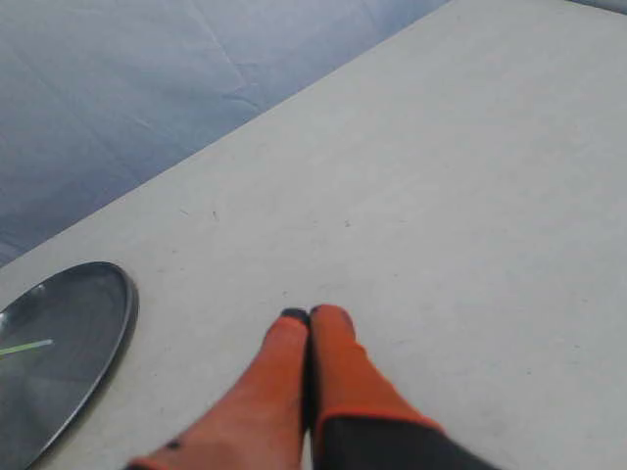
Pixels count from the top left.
Query: nearer the camera? the surface at [278, 106] or the surface at [465, 426]
Result: the surface at [465, 426]
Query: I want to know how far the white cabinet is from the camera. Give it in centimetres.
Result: I can't answer that: there isn't a white cabinet in the photo.
